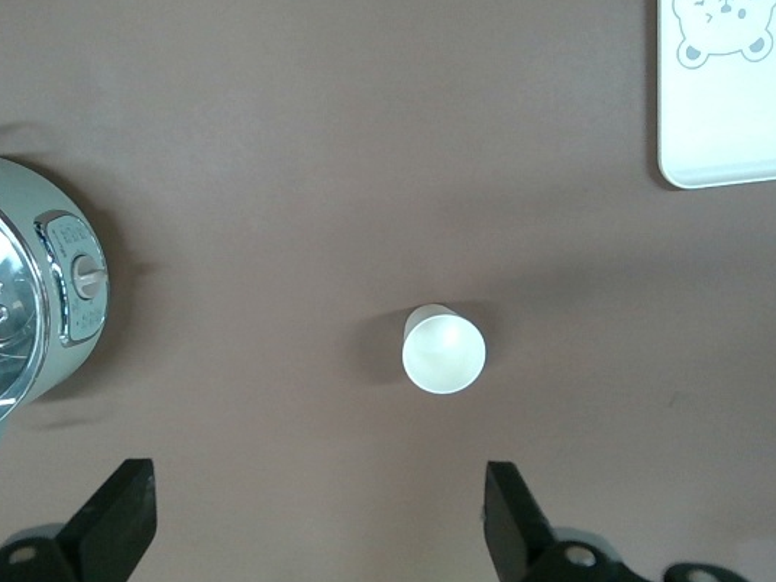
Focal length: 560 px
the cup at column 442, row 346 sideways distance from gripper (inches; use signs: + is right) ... +3.5
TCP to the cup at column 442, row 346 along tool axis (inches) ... 13.9
